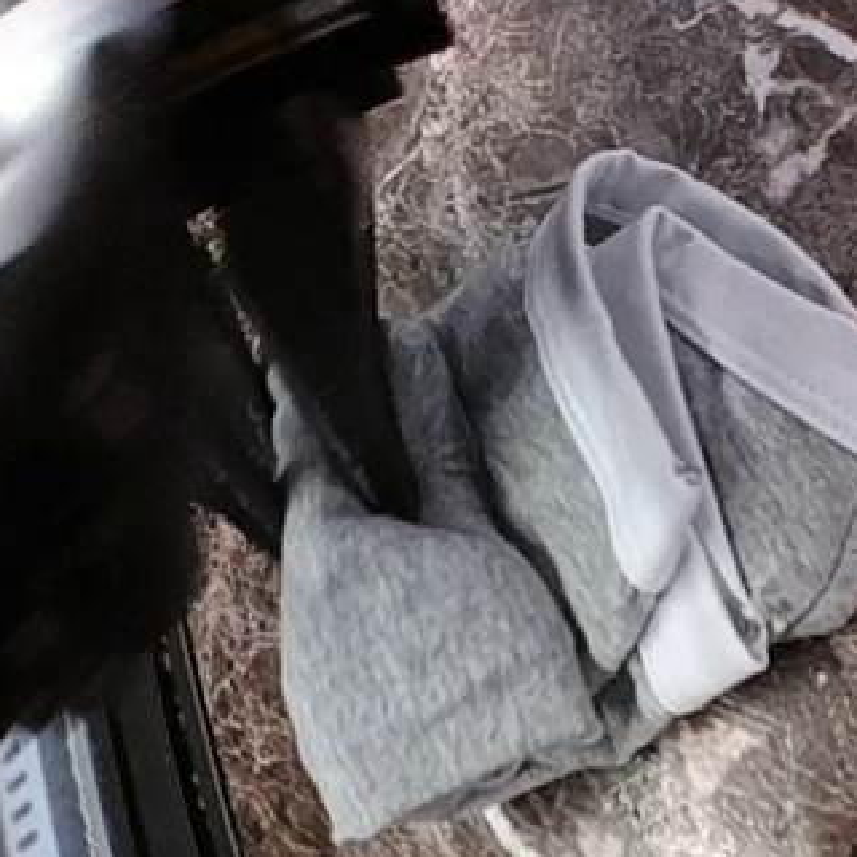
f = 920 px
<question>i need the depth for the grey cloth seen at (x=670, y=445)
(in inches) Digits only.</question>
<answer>5.8</answer>
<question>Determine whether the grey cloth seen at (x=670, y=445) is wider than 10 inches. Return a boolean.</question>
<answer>false</answer>
